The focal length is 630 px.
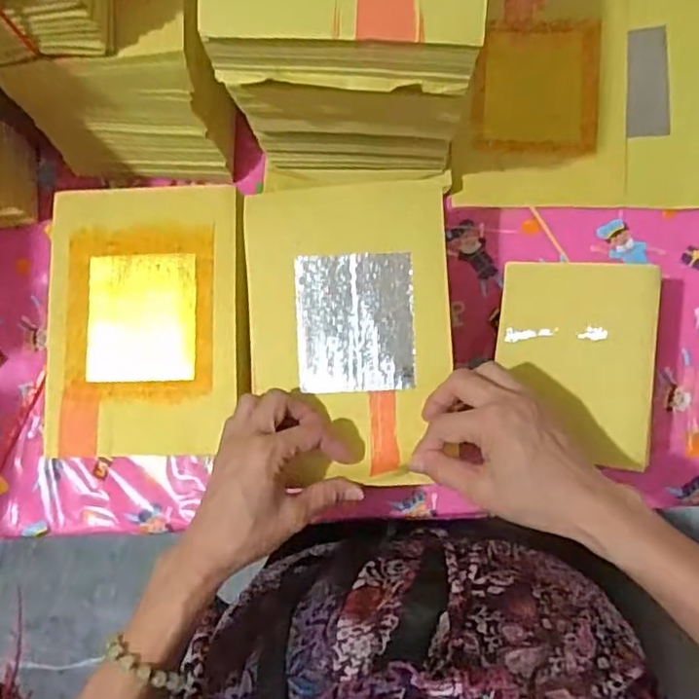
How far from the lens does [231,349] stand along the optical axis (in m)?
0.522

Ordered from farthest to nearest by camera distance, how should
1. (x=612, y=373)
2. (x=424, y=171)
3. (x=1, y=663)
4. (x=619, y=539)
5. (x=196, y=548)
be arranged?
(x=1, y=663) → (x=424, y=171) → (x=612, y=373) → (x=196, y=548) → (x=619, y=539)

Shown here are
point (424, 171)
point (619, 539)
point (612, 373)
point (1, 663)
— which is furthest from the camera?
point (1, 663)

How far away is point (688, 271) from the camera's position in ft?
1.900

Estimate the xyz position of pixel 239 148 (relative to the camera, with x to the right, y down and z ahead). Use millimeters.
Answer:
(-109, -201, 628)

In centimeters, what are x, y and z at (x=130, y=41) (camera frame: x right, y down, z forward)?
(-16.3, -23.0, 47.0)

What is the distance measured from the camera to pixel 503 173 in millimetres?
602

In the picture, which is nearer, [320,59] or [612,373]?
[320,59]

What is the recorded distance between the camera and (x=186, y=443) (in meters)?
0.513

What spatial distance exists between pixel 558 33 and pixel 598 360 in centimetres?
33.7

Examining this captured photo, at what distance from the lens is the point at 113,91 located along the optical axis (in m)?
0.500

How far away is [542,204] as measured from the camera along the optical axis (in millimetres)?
595

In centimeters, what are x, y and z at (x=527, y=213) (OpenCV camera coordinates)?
(16.8, -12.9, 59.6)

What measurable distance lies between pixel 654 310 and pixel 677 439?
0.525 ft

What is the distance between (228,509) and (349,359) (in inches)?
5.80

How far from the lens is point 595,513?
1.203 feet

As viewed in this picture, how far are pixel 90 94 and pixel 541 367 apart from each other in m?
0.426

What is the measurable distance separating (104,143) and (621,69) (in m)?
0.493

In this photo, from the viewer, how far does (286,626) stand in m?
0.440

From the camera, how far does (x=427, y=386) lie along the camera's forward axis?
47.8 cm

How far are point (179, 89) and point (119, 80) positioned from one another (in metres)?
0.046

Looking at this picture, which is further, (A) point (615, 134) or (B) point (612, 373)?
(A) point (615, 134)

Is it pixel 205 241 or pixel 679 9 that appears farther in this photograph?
pixel 679 9
